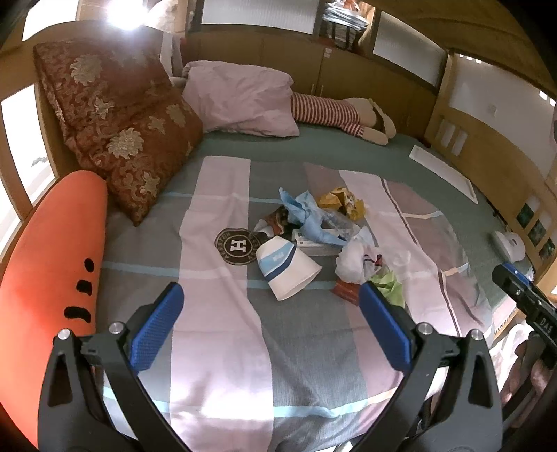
If you stretched a string from the pink pillow seen at [244, 99] straight to the striped blanket seen at [223, 341], how long would it be?
It comes to 31.5 inches.

Is the white paper cup seen at [287, 269] more in the foreground than the crumpled blue bag seen at [306, 216]? Write 1 for yes and 0 for no.
1

Distance between the yellow snack wrapper seen at [343, 203] and the brown floral cushion seen at [118, 139] please
About 18.7 inches, straight-line.

Compute the depth difference, the yellow snack wrapper seen at [343, 203] minus the striped blanket seen at [223, 341].
By about 6.7 inches.

Compared with the brown floral cushion seen at [118, 139], is the pink pillow seen at [244, 99] closer to the camera? Write 1 for yes and 0 for no.
0

Taking depth into account, what's the distance between the striped plush toy seen at [338, 115] and the white plastic bag seen at [360, 259]?
36.7 inches

